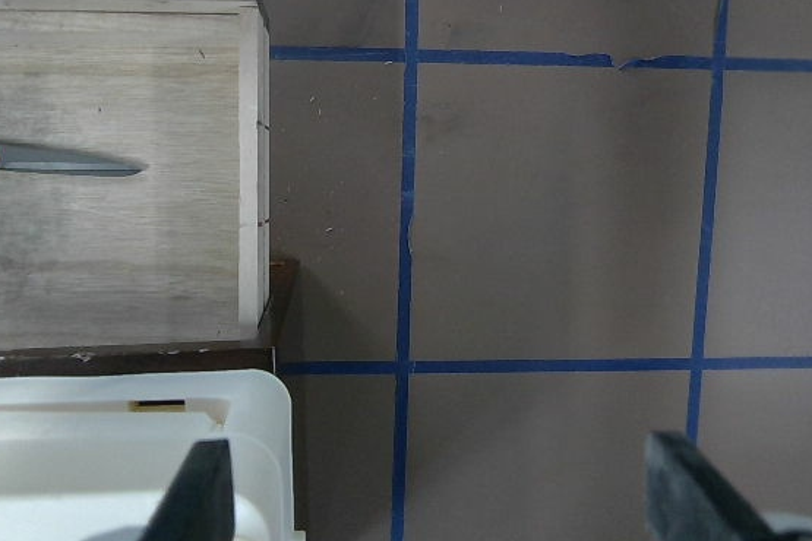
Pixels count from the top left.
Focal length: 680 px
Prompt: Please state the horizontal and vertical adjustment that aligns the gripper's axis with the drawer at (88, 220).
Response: 17.7cm to the left / 2.8cm up

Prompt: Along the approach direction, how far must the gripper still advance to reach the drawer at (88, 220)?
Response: roughly 21.8cm

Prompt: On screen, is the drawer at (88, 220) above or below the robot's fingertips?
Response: above

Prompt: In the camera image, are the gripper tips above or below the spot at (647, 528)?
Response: above

